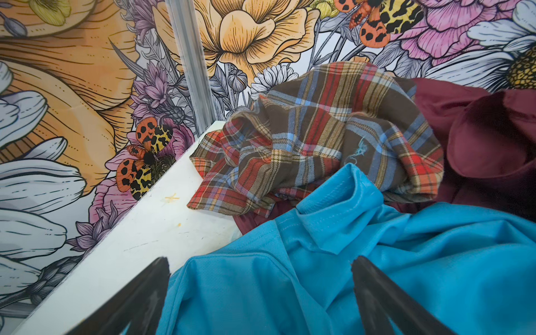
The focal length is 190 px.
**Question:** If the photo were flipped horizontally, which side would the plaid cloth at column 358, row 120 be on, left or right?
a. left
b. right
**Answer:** a

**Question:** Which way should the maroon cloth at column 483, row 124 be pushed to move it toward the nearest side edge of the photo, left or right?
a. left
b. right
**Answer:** b

